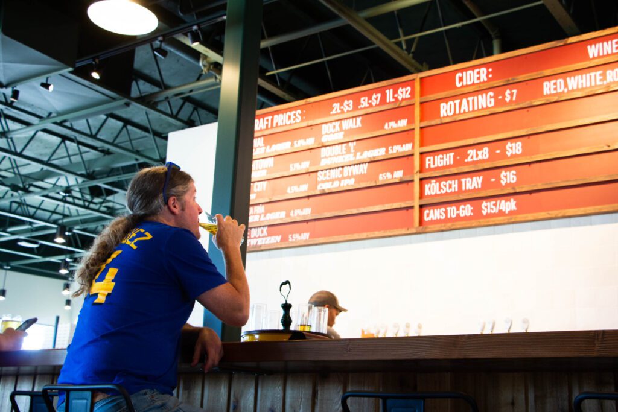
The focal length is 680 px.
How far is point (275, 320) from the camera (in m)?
2.71
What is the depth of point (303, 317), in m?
2.69
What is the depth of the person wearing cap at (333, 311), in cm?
506.6
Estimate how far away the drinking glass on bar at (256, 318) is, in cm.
274.2
